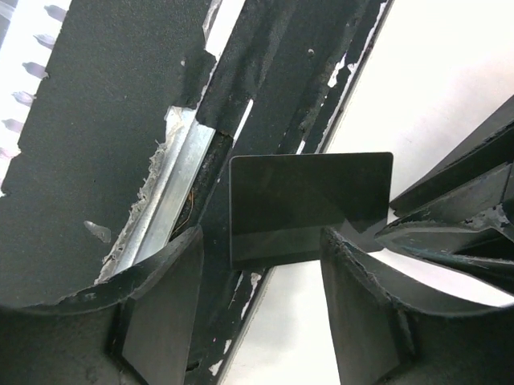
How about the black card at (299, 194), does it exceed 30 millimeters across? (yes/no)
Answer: yes
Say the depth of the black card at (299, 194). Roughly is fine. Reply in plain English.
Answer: The range from the camera to the black card at (299, 194) is 165 millimeters.
